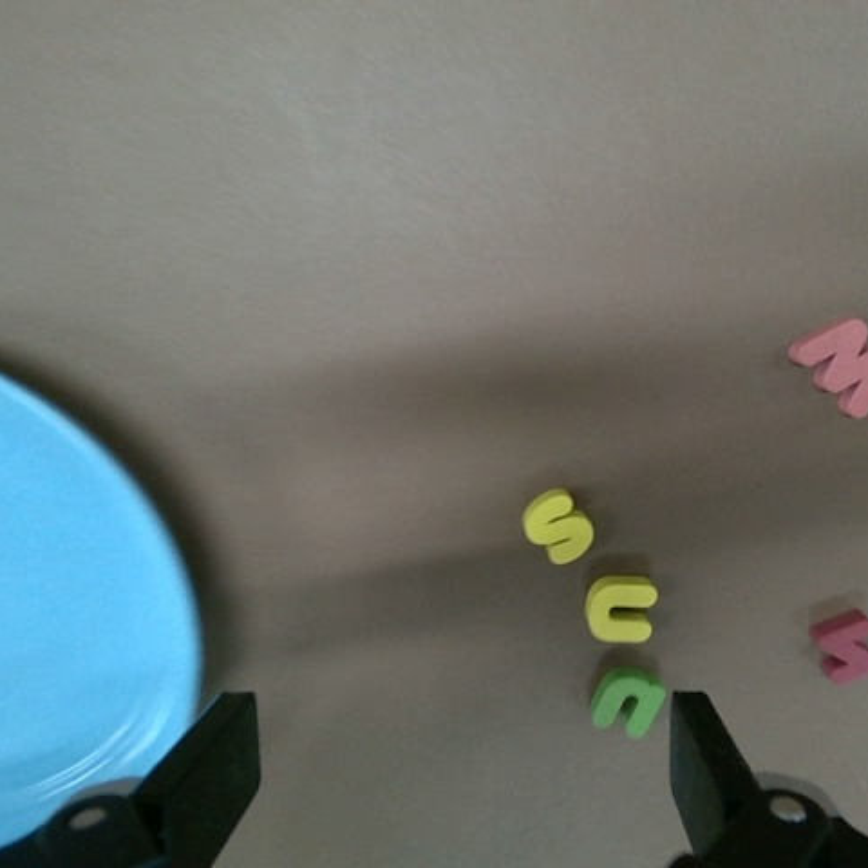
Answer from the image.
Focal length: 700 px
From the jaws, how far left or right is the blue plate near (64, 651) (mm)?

142 left

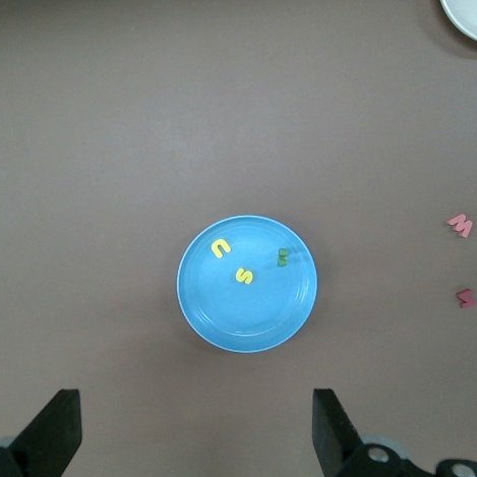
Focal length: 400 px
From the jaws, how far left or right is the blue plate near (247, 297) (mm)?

46 right

